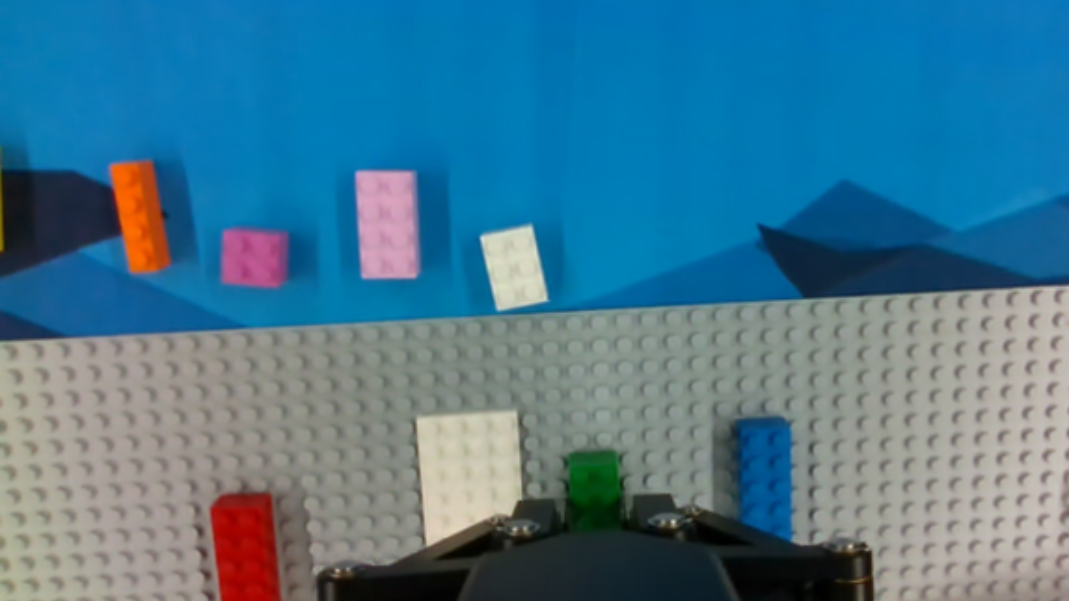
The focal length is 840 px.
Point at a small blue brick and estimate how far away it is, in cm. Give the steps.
Position in the image: (764, 432)
Edges: (739, 479), (790, 477)
Size in the image = √((790 − 739)² + (479 − 477)²) = 51 px
Actual size ≈ 1.7 cm
Depth = focal length × actual size / size in the image = 840 × 1.7 / 51 = 28.0 cm
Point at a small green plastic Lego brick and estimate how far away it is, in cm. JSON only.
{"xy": [593, 466], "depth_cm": 26.9}
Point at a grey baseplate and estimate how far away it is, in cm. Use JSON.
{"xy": [941, 389], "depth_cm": 27.7}
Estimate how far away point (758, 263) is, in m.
0.269
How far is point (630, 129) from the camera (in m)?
0.259
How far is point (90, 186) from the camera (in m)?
0.255
